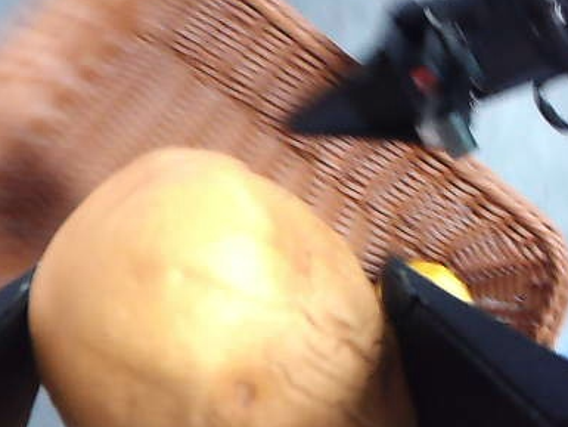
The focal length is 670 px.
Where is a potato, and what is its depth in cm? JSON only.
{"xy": [216, 342], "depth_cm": 9.1}
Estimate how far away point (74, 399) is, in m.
0.097
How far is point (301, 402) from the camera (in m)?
0.093
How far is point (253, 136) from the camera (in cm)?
38.6
